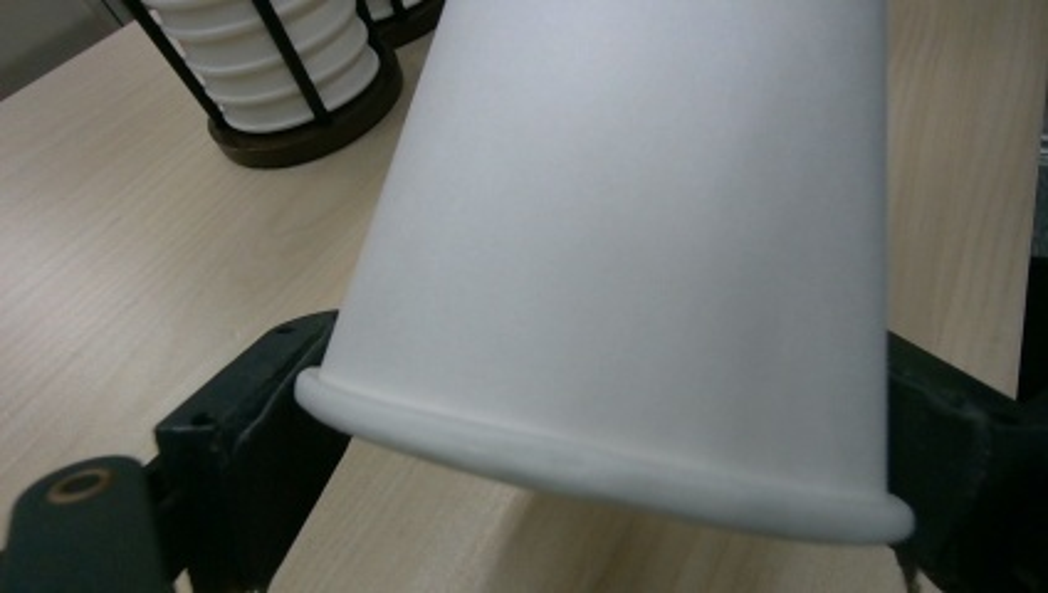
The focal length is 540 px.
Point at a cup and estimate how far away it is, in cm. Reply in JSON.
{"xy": [631, 233], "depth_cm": 6.0}
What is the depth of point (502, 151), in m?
0.066
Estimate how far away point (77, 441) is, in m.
0.186
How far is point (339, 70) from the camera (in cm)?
25.4
